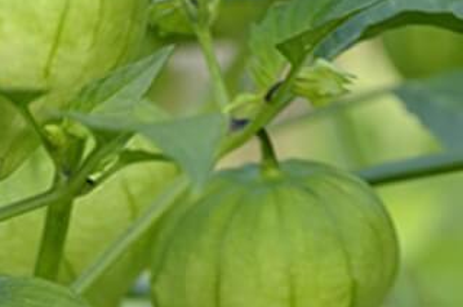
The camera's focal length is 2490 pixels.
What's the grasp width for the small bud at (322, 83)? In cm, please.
0.8 cm
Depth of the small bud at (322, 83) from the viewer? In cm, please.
45.8 cm
